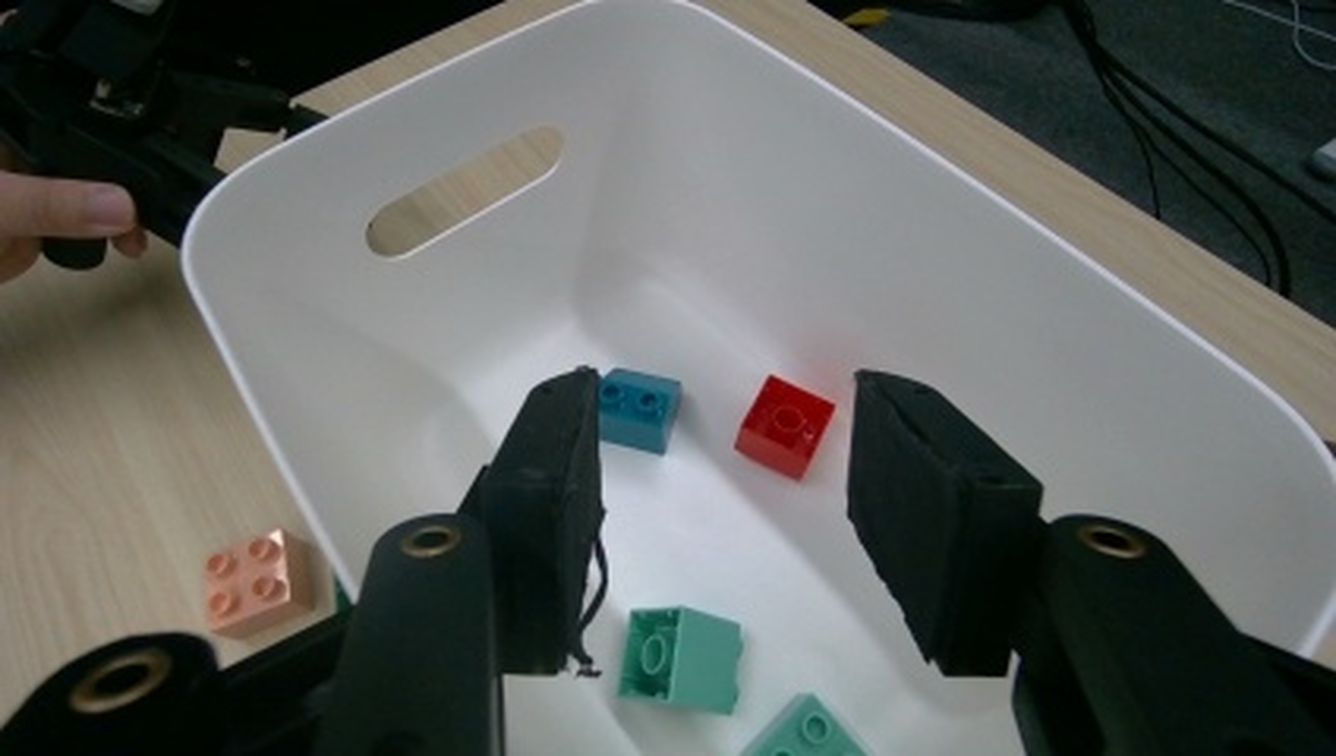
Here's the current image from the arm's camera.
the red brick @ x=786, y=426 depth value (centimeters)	29.4
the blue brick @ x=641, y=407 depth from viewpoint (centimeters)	28.1
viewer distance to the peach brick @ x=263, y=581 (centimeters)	26.2
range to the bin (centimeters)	27.7
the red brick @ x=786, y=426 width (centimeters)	3.3
